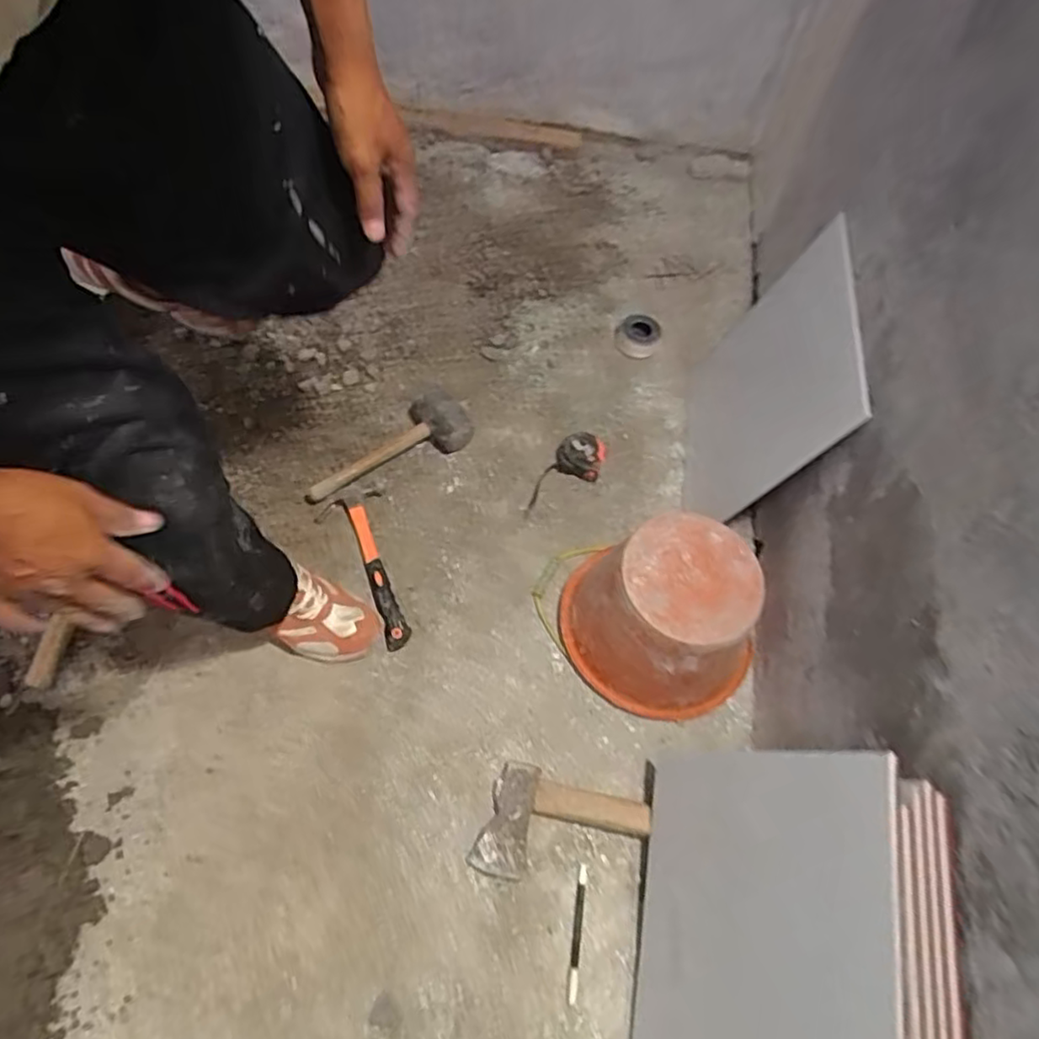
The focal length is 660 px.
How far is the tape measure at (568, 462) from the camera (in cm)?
115.3
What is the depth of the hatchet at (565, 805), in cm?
86.5
